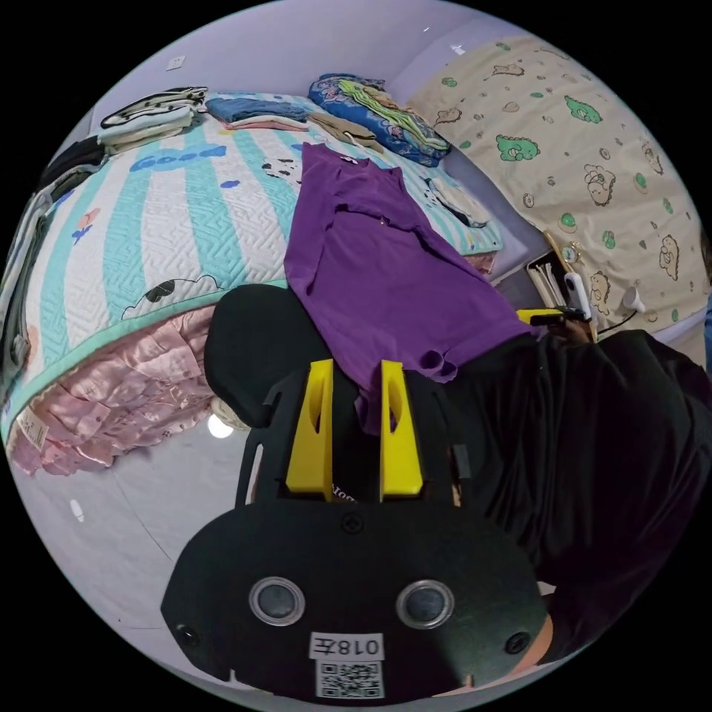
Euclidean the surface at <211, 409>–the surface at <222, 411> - 10.9 centimeters
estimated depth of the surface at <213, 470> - 70.7 centimeters
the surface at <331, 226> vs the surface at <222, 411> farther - the surface at <222, 411>
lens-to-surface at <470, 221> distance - 82.9 centimeters
